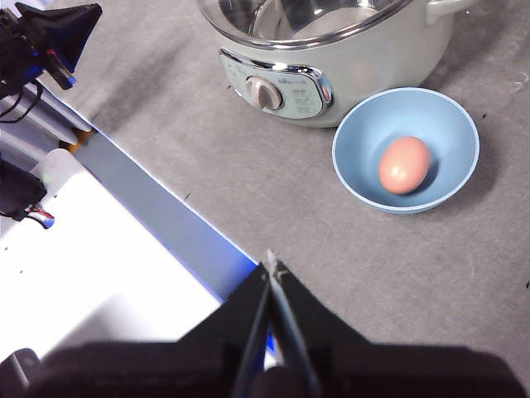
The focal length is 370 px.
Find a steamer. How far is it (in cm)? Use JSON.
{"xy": [364, 62], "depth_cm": 31.5}
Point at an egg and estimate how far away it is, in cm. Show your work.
Location: (405, 164)
Endpoints: (389, 191), (418, 139)
Span in pixels = √((418 − 389)² + (191 − 139)²) = 60 px
True span ≈ 5.4 cm
Depth = focal length × true span ÷ span in pixels = 370 × 5.4 ÷ 60 = 33.3 cm
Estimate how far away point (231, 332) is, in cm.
8.2
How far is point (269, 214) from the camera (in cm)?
40.5
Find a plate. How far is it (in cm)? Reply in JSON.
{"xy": [356, 170], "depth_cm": 37.1}
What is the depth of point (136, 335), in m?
0.401
